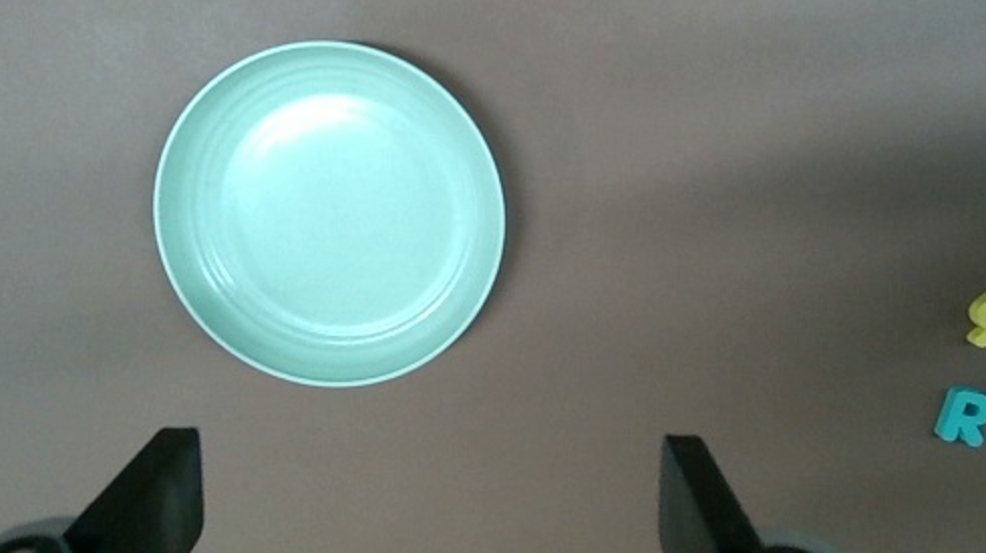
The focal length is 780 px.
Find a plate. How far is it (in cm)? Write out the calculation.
Position in the image: (329, 208)
Endpoints: (155, 214), (504, 214)
Apparent span = 504 - 155 = 349 px
Real span ≈ 19.8 cm
Depth = focal length × real span / apparent span = 780 × 19.8 / 349 = 44.3 cm
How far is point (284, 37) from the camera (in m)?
0.448
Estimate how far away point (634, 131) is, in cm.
45.1
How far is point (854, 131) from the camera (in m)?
0.448
